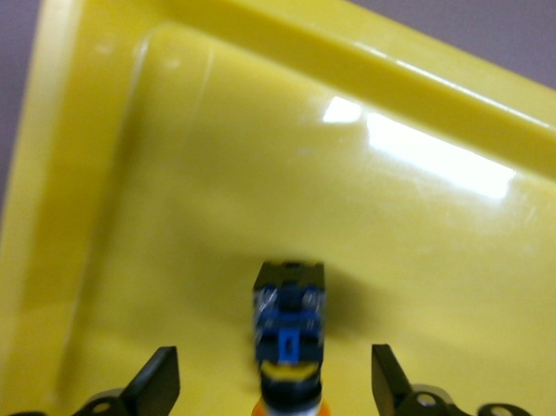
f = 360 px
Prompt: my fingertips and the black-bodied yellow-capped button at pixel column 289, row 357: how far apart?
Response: Approximately 0.7 inches.

